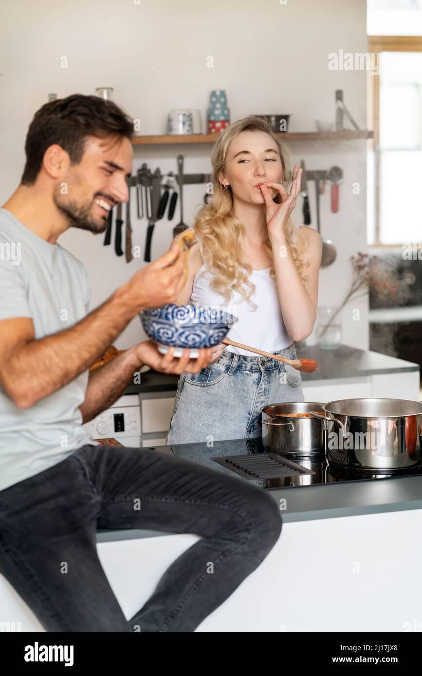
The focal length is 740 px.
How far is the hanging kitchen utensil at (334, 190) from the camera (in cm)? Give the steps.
Edges: (335, 165), (335, 213)
Physical span across the view ≈ 20.3 cm
Apparent span = 213 - 165 = 48 px
Depth = focal length × physical span / apparent span = 740 × 20.3 / 48 = 313.0 cm
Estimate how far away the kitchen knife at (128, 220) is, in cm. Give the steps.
Edges: (129, 178), (130, 261)
Physical span across the view ≈ 34.7 cm
Apparent span = √((130 - 129)² + (261 - 178)²) = 83 px
Depth = focal length × physical span / apparent span = 740 × 34.7 / 83 = 309.4 cm
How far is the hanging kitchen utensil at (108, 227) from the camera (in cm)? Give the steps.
Edges: (112, 209), (106, 246)
Physical span across the view ≈ 15.2 cm
Apparent span = √((112 - 106)² + (246 - 209)²) = 37 px
Depth = focal length × physical span / apparent span = 740 × 15.2 / 37 = 304.0 cm
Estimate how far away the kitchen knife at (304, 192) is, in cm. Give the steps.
Edges: (302, 159), (307, 225)
Physical span across the view ≈ 28.0 cm
Apparent span = √((307 - 302)² + (225 - 159)²) = 66 px
Depth = focal length × physical span / apparent span = 740 × 28.0 / 66 = 313.9 cm
